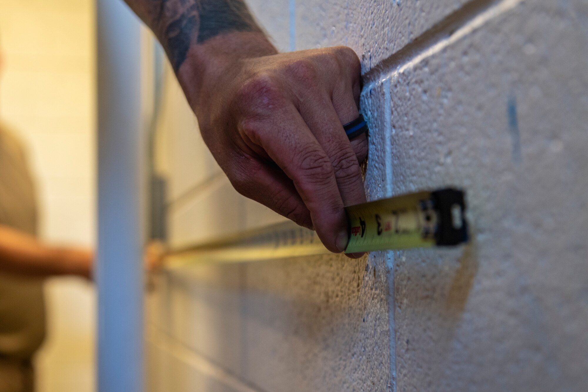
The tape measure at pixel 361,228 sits 114.2 centimeters from the camera.
